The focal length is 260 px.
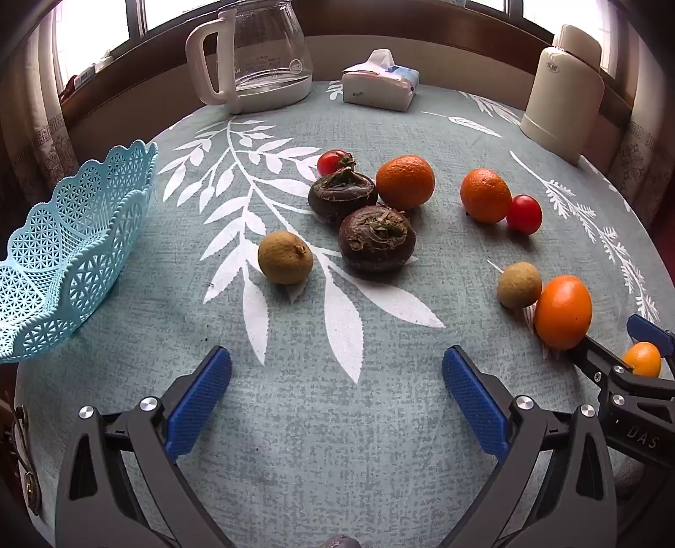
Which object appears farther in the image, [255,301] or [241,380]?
[255,301]

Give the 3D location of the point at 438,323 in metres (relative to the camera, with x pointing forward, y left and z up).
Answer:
(0.119, -0.051, -0.023)

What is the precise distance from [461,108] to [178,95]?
626 millimetres

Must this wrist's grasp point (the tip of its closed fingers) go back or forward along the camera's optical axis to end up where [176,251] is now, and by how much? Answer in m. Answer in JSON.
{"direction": "forward", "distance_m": 0.020}

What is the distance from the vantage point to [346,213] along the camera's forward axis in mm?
148

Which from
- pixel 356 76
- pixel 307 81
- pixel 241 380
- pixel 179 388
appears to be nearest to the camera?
pixel 179 388

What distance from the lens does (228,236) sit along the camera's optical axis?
6.13 inches

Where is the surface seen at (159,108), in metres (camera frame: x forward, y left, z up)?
(0.450, 0.455, 0.435)

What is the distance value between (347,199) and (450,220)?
0.242ft

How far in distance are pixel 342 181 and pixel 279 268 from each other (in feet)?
0.219

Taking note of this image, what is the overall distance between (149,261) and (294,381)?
13.1cm

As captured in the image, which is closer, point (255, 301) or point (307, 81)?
point (255, 301)

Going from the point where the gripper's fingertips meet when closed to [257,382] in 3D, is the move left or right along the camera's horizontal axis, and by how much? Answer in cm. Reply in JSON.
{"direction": "left", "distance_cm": 3.3}

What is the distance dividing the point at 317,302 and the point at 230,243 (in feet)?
0.231

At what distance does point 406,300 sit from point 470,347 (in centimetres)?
4.1

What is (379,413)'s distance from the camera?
9.4 cm

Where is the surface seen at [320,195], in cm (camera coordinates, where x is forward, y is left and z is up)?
(14.9, 0.9, 4.8)

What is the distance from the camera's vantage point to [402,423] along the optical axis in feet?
0.298

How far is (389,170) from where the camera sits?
0.147m

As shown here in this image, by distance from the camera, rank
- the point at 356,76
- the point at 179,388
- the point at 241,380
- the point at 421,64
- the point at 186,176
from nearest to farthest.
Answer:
the point at 179,388
the point at 241,380
the point at 186,176
the point at 356,76
the point at 421,64

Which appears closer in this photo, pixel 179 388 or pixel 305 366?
pixel 179 388

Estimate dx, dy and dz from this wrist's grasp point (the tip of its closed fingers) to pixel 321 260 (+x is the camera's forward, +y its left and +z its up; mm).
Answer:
(13, 7, 44)

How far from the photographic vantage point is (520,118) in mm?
335

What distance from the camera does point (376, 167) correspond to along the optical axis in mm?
199

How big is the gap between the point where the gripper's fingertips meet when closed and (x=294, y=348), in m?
0.025

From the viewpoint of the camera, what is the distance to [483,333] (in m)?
0.114

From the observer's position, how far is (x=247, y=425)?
0.090 metres
